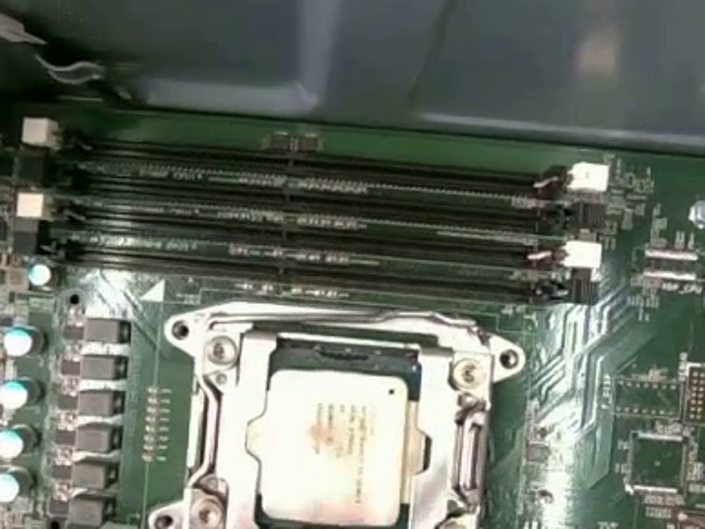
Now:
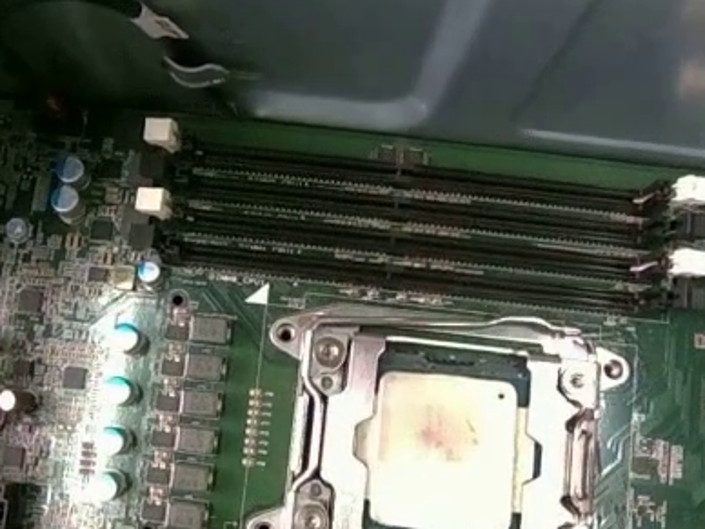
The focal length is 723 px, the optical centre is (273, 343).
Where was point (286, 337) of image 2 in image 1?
[181, 334]
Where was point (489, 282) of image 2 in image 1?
[385, 273]
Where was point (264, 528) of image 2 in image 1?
[166, 519]
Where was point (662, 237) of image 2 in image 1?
[556, 225]
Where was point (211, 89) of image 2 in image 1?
[93, 83]
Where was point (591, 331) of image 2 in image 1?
[488, 320]
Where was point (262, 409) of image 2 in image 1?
[161, 406]
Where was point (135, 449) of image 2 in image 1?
[39, 448]
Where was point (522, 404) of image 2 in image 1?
[413, 398]
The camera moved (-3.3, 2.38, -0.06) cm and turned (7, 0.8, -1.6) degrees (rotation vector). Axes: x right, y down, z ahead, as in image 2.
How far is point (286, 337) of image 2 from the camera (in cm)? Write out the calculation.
In image 1: (181, 334)
Lens distortion: small
Corrected for the turn = (181, 334) rotated by (-7, -0.8, 1.6) degrees = (169, 420)
Disparity in x = 169 − 286 = -117 px
Pixels from centre = 169 − 273 = -104 px
Depth = (focal length × move right − pixels from centre × move ahead) / disparity = (723 × (-3.3) − (-104) × (-0.06)) / (-117) = (-2385.9 − 6.24) / (-117) = -2392.14 / (-117) = 20.4 cm
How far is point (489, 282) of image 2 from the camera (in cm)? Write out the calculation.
In image 1: (385, 273)
Lens distortion: small
Corrected for the turn = (385, 273) rotated by (-7, -0.8, 1.6) degrees = (375, 365)
Disparity in x = 375 − 489 = -114 px
Pixels from centre = 375 − 273 = 102 px
Depth = (focal length × move right − pixels from centre × move ahead) / disparity = (723 × (-3.3) − 102 × (-0.06)) / (-114) = (-2385.9 − (-6.12)) / (-114) = -2379.78 / (-114) = 20.9 cm
